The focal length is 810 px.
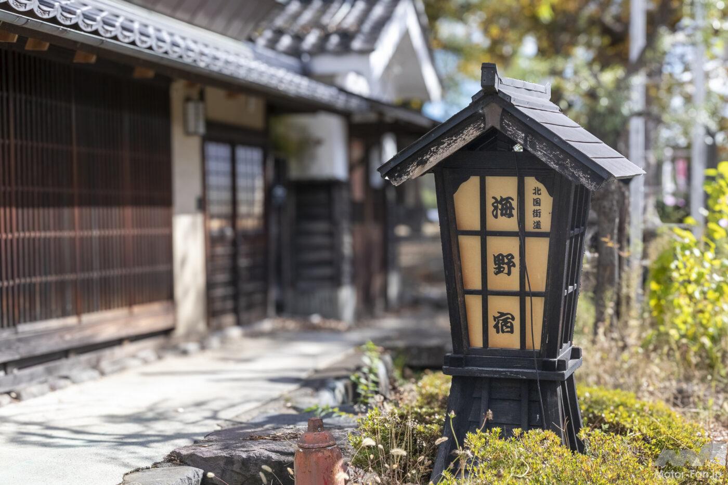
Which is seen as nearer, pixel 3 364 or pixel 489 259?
pixel 489 259

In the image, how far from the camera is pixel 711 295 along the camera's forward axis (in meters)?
7.22

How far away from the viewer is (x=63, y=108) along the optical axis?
7.79m

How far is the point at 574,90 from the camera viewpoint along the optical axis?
14180 mm

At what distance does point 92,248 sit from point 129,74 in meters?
1.82

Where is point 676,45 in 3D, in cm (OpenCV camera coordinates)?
(605, -382, 1570)

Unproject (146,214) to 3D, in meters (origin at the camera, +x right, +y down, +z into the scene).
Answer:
(-2.45, -0.32, 9.14)

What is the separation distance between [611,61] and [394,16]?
7690 mm

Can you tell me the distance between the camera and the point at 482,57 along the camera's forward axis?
2103 cm

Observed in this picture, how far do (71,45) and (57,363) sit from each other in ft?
9.86

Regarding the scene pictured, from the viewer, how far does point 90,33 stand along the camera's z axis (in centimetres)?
626

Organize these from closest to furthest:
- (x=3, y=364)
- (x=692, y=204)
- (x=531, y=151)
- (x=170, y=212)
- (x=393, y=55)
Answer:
(x=531, y=151) < (x=3, y=364) < (x=170, y=212) < (x=692, y=204) < (x=393, y=55)

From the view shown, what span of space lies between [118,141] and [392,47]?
6789mm

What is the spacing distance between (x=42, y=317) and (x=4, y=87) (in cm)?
210

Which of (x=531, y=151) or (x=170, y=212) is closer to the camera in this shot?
(x=531, y=151)

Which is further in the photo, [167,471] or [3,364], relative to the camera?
[3,364]

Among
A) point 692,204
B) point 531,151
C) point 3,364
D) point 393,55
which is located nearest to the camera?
point 531,151

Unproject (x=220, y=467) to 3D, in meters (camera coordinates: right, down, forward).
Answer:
(-0.92, 1.43, 5.18)

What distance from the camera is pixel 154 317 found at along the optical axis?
9219mm

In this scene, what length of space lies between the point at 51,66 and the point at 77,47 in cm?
130

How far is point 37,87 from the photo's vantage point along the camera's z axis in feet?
24.4

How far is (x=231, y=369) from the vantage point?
8.78 meters

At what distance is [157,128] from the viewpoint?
938cm
